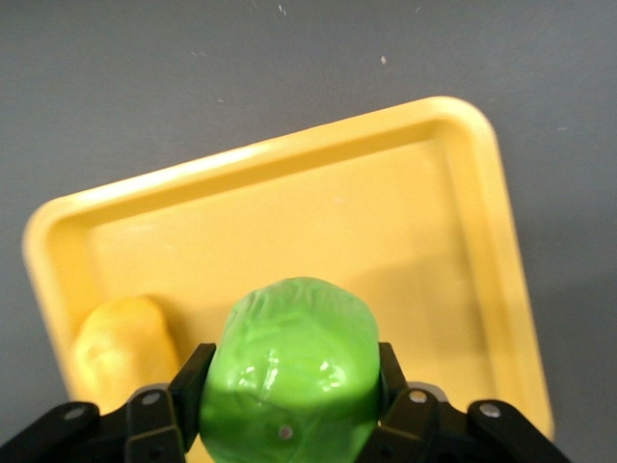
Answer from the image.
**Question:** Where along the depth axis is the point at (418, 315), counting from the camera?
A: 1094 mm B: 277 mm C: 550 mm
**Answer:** B

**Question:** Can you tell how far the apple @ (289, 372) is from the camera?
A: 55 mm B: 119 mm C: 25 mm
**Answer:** B

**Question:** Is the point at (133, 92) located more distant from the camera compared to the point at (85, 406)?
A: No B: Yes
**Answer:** B

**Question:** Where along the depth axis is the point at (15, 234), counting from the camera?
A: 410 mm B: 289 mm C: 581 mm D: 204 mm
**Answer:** B

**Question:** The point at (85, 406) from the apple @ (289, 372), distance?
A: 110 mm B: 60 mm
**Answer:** B

